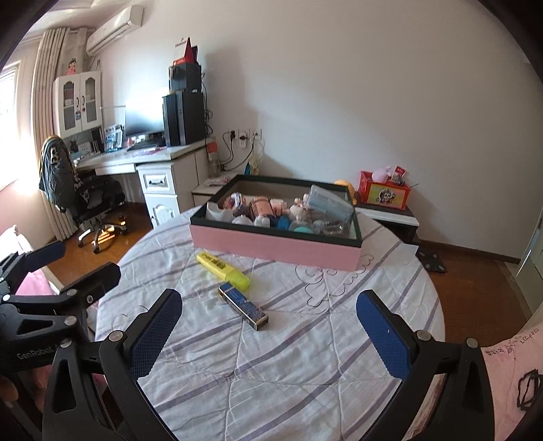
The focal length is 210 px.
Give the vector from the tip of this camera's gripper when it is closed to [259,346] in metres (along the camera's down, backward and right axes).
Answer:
(0.091, -0.081, -0.011)

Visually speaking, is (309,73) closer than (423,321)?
No

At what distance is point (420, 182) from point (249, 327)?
1649mm

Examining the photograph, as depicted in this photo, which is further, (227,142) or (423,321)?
(227,142)

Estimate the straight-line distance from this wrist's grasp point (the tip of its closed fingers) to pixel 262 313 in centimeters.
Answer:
12.2

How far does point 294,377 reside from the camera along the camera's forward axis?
0.582ft

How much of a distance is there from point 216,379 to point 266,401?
0.185ft

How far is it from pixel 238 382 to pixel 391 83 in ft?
5.441

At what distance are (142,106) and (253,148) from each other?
1026 mm

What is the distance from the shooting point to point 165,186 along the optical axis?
113.6 centimetres

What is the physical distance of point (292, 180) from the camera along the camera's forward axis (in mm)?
500

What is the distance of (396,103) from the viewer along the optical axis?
3.372ft

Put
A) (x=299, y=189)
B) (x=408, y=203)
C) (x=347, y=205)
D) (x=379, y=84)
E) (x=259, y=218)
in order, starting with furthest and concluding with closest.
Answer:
(x=408, y=203) → (x=379, y=84) → (x=299, y=189) → (x=347, y=205) → (x=259, y=218)

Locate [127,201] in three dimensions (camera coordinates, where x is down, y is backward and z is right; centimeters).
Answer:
(-36.9, -206.8, -166.6)

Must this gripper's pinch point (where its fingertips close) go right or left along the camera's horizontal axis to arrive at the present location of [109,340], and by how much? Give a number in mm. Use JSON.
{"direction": "left", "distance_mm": 64}

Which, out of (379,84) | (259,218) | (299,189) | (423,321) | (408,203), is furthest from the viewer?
(408,203)

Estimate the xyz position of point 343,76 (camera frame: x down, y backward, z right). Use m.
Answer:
(-1.037, -1.037, 0.506)

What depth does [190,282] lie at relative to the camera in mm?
288

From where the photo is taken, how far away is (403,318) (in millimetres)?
223

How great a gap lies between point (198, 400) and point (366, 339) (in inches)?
7.82

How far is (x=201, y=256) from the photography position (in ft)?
1.061

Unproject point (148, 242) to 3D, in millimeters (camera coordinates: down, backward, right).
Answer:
(19, -365, -235)

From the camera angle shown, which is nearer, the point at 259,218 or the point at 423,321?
the point at 423,321

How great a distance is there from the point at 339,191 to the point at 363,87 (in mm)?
1135

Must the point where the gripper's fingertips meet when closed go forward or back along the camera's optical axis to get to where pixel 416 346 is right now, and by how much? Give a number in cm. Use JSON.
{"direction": "back", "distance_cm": 7.1}

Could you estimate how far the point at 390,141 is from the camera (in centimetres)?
118.6

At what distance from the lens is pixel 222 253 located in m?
0.349
